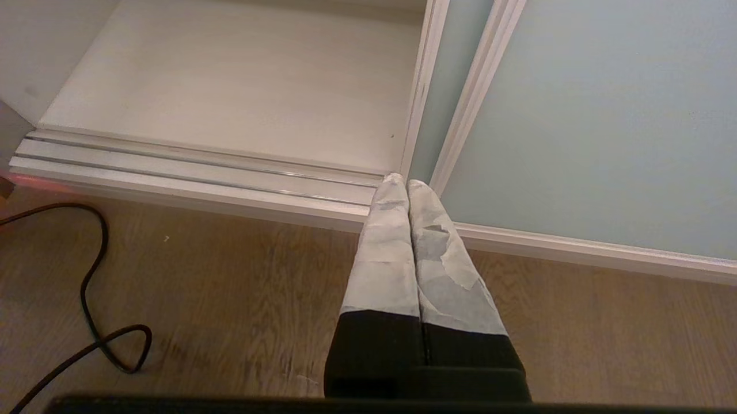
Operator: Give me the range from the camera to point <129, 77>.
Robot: 76.5 cm
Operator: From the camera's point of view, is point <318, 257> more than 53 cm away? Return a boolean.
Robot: True
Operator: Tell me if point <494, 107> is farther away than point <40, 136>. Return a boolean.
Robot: False
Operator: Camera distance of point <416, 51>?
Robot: 82.6 cm
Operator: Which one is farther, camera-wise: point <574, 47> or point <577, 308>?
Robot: Point <577, 308>
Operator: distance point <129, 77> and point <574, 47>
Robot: 82.2 cm
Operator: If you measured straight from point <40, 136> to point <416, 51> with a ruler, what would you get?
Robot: 77.3 cm
